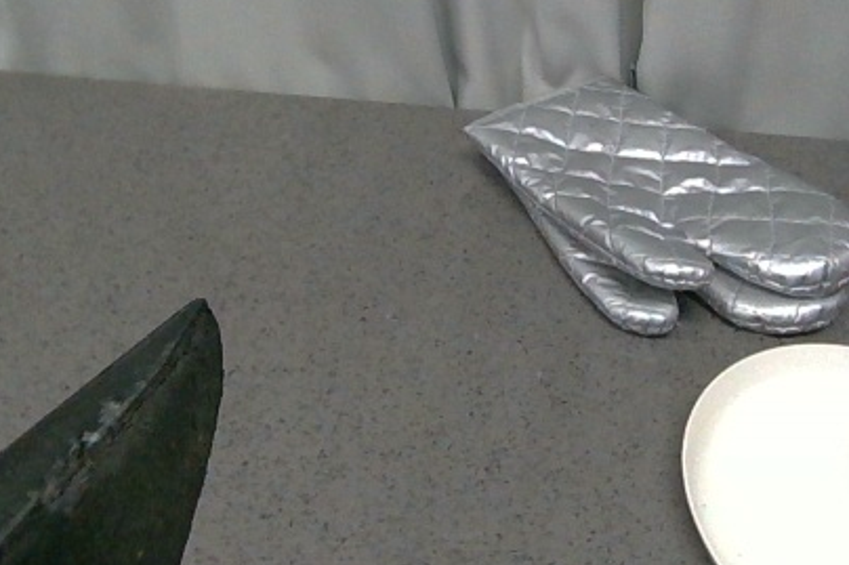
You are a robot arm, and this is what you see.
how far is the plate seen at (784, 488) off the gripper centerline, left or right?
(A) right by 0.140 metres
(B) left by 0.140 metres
(A)

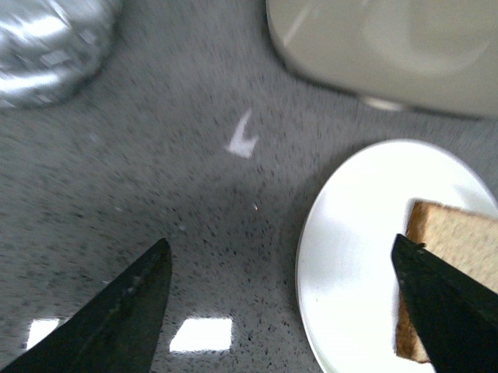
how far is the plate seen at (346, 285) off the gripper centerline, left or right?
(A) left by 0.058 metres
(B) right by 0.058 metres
(B)

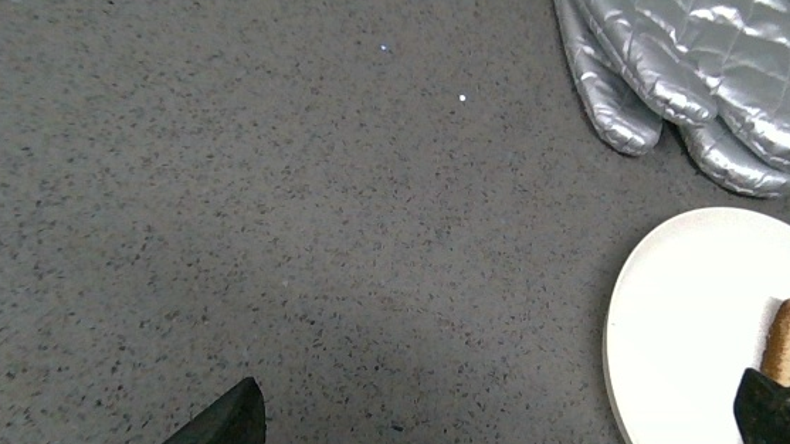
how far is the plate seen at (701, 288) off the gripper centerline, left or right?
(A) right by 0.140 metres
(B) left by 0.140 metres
(A)

